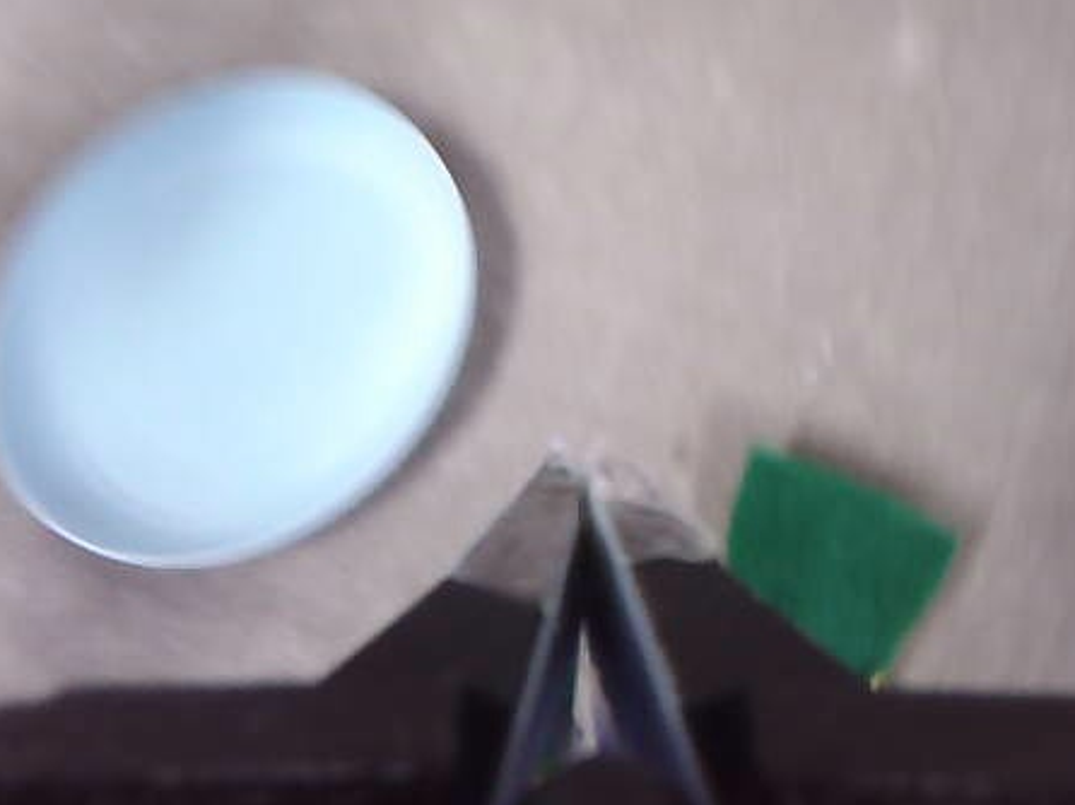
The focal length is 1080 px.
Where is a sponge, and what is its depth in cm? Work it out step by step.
Location: (837, 553)
Endpoints: (737, 501), (921, 611)
Apparent size = sqrt((921 - 737)^2 + (611 - 501)^2) = 214 px
Actual size ≈ 6.2 cm
Depth = focal length * actual size / apparent size = 1080 * 6.2 / 214 = 31.3 cm
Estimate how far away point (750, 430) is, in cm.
38.2
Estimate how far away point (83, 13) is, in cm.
53.7
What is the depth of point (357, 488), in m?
0.387
